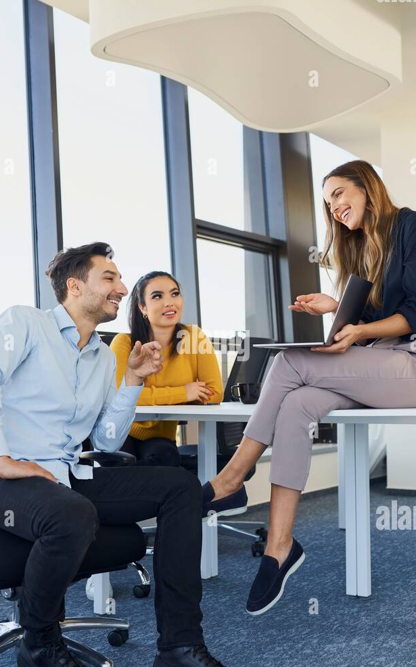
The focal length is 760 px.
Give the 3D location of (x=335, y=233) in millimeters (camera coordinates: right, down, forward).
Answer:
(441, -343, 2643)

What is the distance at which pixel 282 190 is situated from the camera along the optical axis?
19.0 ft

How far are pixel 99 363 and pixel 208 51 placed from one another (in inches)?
63.0

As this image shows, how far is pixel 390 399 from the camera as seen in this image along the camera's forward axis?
2210 millimetres

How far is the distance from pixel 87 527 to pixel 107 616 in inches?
40.3

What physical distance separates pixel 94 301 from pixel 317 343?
2.14 ft

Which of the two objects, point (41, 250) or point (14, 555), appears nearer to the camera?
point (14, 555)

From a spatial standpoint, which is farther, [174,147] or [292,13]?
[174,147]

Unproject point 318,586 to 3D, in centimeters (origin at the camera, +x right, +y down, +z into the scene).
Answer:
(45, 103, 304)

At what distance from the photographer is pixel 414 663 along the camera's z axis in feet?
6.82

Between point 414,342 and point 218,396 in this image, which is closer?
point 414,342

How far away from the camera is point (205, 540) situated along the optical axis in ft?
10.9

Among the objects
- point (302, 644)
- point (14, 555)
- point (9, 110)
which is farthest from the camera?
point (9, 110)

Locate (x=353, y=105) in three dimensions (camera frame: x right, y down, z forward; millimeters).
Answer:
(708, -1109, 3764)

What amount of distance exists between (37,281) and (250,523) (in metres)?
1.70

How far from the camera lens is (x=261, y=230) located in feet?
19.1

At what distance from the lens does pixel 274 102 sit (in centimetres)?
372

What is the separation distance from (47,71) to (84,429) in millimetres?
2508

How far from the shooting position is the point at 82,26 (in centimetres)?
435

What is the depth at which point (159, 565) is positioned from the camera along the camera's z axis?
6.15 feet

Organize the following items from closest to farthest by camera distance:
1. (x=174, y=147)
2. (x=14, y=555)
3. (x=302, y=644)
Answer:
(x=14, y=555), (x=302, y=644), (x=174, y=147)

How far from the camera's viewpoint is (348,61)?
3.39 metres

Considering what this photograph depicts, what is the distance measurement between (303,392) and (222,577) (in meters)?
1.42
